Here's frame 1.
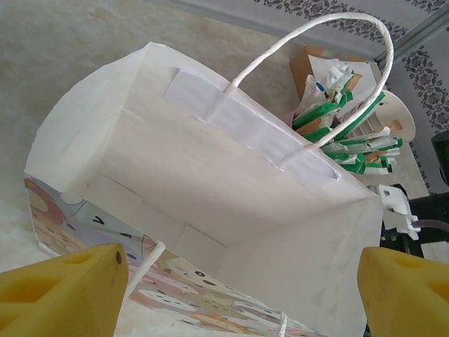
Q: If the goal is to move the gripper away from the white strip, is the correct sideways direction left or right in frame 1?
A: right
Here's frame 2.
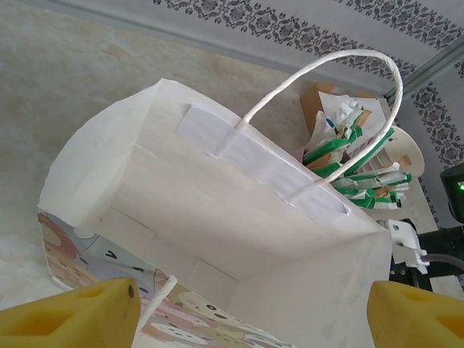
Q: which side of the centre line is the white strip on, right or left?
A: left
